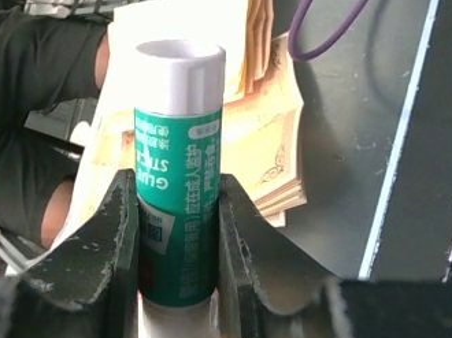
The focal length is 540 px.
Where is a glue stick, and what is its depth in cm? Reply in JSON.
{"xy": [178, 100], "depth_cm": 10.5}
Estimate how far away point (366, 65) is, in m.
0.48
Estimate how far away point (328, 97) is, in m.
0.50
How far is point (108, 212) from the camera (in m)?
0.11
